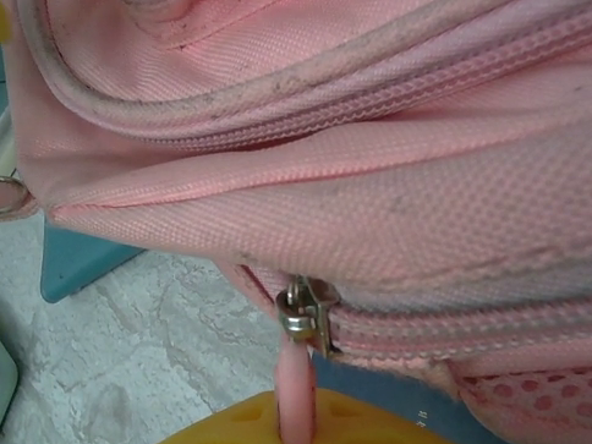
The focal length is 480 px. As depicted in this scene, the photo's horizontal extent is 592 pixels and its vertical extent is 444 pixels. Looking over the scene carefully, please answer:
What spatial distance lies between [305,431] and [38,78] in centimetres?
9.8

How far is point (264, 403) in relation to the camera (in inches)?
3.29

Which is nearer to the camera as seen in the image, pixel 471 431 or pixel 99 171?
pixel 99 171

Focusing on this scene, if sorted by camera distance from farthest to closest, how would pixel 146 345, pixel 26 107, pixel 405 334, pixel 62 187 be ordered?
1. pixel 146 345
2. pixel 26 107
3. pixel 62 187
4. pixel 405 334

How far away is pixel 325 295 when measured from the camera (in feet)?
0.21

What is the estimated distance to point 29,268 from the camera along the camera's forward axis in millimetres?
318

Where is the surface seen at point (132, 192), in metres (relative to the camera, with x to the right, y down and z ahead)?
(-0.024, -0.004, 0.071)

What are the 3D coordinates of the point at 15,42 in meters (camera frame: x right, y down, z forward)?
(-0.067, -0.043, 0.114)

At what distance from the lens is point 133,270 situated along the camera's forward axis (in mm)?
251

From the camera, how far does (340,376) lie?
0.508 ft

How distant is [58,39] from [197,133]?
5.3 centimetres

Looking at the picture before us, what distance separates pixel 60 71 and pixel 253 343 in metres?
0.13

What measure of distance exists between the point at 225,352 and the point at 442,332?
0.15 m

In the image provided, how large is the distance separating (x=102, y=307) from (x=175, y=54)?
0.20 meters

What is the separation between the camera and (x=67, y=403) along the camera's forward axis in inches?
10.23

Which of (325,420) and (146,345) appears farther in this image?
(146,345)

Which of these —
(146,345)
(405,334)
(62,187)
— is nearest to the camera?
(405,334)

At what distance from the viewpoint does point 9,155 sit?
357 millimetres

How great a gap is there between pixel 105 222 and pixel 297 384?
3.9 cm

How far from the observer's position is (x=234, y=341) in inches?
7.89

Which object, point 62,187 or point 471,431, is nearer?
point 62,187

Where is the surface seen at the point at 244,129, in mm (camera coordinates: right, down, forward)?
(-9, -15, 79)

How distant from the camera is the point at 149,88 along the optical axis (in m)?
0.09
